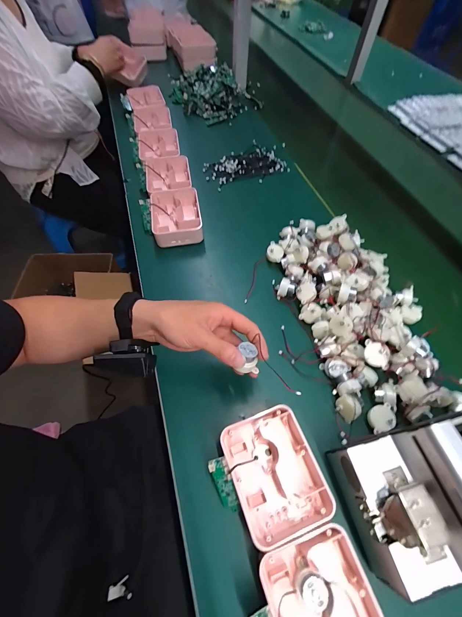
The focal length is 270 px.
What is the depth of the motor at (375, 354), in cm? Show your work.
Edges: (363, 351), (390, 358)
True span: about 3.9 cm
Span in the image = sqrt((390 - 363)^2 + (358 - 351)^2) = 28 px
Distance = focal length * true span / span in the image = 270 * 3.9 / 28 = 37.6 cm
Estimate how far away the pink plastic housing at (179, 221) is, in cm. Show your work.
Edges: (172, 189), (180, 246)
True span: about 12.1 cm
Span in the image = sqrt((180 - 172)^2 + (246 - 189)^2) = 58 px
Distance = focal length * true span / span in the image = 270 * 12.1 / 58 = 56.3 cm
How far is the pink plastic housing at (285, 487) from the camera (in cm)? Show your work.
Edges: (247, 418), (300, 536)
True span: about 16.2 cm
Span in the image = sqrt((300 - 247)^2 + (536 - 418)^2) = 129 px
Distance = focal length * true span / span in the image = 270 * 16.2 / 129 = 33.9 cm
